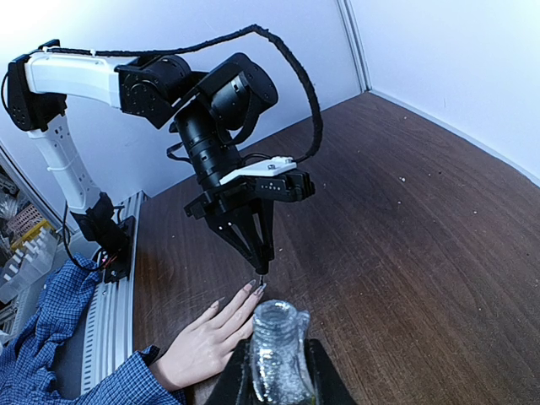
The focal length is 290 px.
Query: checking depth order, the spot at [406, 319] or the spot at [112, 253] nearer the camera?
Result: The spot at [406, 319], it seems.
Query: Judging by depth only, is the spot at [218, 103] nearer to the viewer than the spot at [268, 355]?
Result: No
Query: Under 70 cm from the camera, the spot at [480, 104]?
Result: Yes
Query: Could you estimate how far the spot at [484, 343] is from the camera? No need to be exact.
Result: Approximately 23 cm.
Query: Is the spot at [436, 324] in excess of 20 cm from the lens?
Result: Yes
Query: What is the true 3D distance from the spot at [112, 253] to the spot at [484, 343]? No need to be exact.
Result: Somewhere around 68 cm.
